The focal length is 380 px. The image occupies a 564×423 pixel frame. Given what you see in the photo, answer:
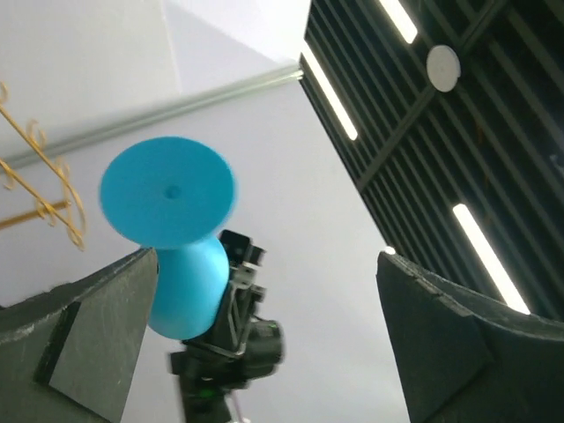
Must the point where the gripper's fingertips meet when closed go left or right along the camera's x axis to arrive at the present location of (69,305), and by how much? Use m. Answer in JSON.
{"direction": "left", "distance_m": 0.043}

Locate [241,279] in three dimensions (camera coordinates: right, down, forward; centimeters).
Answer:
(-4.4, 7.4, 40.9)

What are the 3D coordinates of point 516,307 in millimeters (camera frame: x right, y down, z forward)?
(1345, 548, 2197)

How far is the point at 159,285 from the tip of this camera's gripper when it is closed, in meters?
0.145

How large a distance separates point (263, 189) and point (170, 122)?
0.329 metres

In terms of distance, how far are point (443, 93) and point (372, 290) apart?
1541mm

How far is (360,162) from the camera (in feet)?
10.649

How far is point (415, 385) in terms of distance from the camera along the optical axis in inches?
4.38

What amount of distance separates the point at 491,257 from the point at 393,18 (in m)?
1.518

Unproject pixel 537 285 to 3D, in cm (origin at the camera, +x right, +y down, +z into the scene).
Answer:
(136.4, 39.8, 205.2)

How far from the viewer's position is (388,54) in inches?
95.49

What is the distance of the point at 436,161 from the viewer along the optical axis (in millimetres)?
2389

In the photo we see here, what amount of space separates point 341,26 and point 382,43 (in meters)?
0.535

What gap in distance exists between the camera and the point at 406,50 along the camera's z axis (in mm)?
2256

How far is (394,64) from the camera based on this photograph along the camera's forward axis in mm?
2402

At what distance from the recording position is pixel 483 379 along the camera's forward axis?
3.02 inches

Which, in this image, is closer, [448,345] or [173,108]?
[448,345]

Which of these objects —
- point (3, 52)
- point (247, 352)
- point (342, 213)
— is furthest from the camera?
point (342, 213)

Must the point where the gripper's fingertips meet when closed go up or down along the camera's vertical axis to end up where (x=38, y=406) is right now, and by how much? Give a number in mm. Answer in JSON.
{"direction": "down", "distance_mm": 20}

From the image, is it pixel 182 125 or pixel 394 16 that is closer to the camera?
pixel 182 125

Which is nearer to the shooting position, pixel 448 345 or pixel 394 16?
pixel 448 345

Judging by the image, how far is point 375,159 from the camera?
9.624 feet

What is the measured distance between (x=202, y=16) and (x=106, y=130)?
0.406 metres

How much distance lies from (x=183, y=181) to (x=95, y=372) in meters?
0.132

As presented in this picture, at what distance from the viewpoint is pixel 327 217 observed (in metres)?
1.022

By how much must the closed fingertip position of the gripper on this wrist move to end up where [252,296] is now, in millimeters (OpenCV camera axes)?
(-27, 78, 282)

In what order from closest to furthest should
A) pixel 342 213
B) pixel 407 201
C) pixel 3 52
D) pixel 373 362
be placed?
1. pixel 3 52
2. pixel 373 362
3. pixel 342 213
4. pixel 407 201
